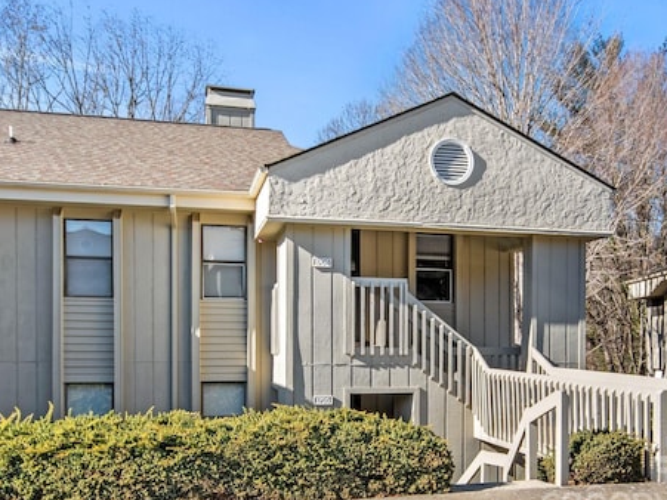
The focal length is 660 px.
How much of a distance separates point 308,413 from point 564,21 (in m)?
15.5

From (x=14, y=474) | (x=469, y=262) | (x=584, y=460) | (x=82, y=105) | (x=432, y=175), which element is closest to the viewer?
(x=14, y=474)

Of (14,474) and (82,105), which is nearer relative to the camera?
(14,474)

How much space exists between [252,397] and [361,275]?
8.96 ft

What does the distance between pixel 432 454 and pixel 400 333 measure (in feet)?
9.60

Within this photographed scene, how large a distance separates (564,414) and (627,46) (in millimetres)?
19094

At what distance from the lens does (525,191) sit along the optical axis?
9.88 metres

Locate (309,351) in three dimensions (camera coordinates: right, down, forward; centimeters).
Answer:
(-33, 140, 918)

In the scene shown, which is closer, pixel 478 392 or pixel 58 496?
pixel 58 496

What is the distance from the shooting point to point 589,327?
75.9 feet

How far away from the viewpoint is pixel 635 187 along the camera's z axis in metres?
18.7

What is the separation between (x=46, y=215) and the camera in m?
9.95

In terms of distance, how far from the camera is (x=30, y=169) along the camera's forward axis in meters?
10.0

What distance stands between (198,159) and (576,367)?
7.06 metres

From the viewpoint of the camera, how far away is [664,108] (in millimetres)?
20634

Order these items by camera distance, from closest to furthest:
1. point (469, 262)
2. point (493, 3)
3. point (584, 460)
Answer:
point (584, 460)
point (469, 262)
point (493, 3)

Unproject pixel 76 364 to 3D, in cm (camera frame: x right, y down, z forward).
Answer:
(-389, 173, 999)

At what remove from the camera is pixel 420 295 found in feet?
37.9

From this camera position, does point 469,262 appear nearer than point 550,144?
Yes

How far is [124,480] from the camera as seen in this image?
596 centimetres

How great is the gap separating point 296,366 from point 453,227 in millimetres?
3018

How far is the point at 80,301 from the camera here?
10.0 metres

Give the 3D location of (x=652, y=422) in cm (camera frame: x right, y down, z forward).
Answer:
(354, 190, 739)
